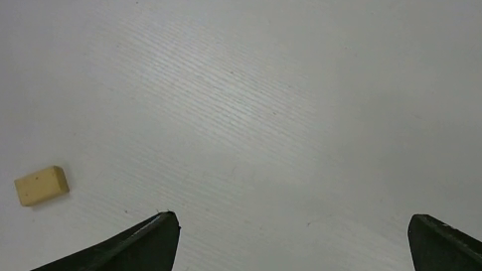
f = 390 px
<question>What is the longest dimension of the beige eraser at (46, 184), in m? Use a full sentence.</question>
<answer>In the real world, the longest dimension of the beige eraser at (46, 184) is about 0.035m.</answer>
<question>Camera-to-beige eraser at (46, 184) range, in m? Use a full sentence.</question>
<answer>Seen from the camera, the beige eraser at (46, 184) lies at a depth of 0.294m.</answer>
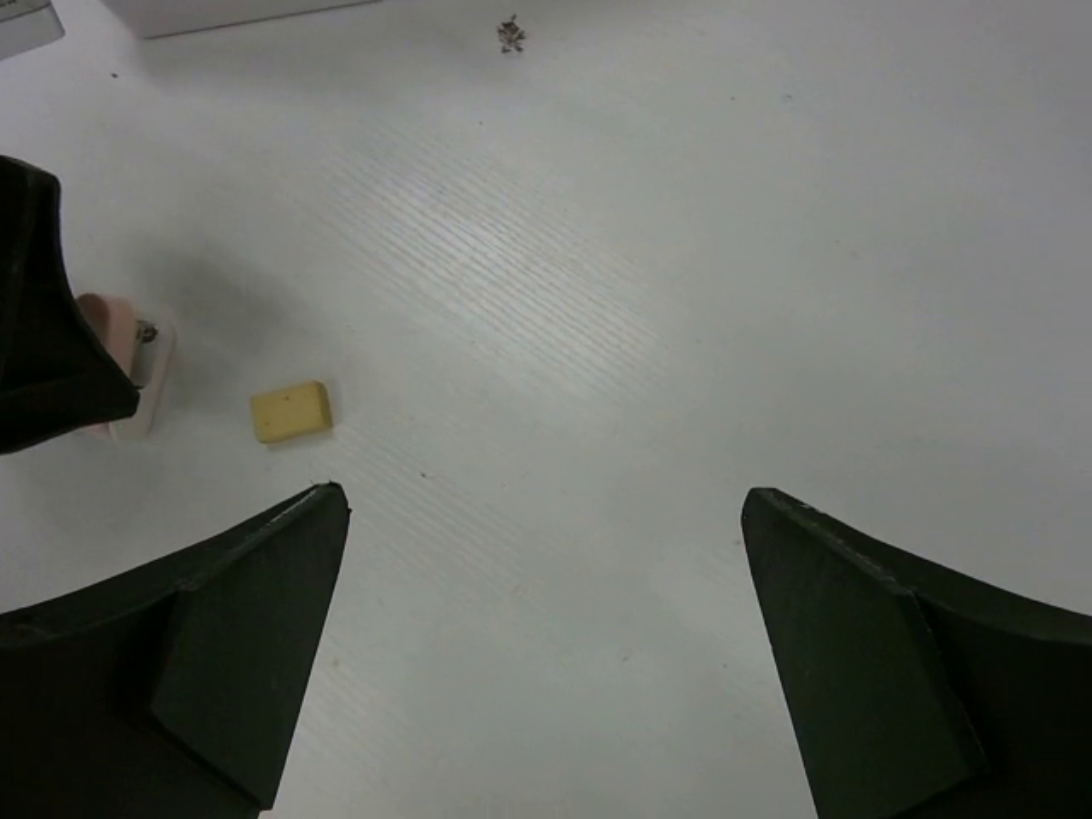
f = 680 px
<question>What is the longest dimension of the yellow eraser at (285, 413), in m? Use a full sentence.</question>
<answer>In the real world, the longest dimension of the yellow eraser at (285, 413) is about 0.035m.</answer>
<question>Camera-to-yellow eraser at (285, 413) range, in m? Use a full sentence.</question>
<answer>Seen from the camera, the yellow eraser at (285, 413) lies at a depth of 0.302m.</answer>
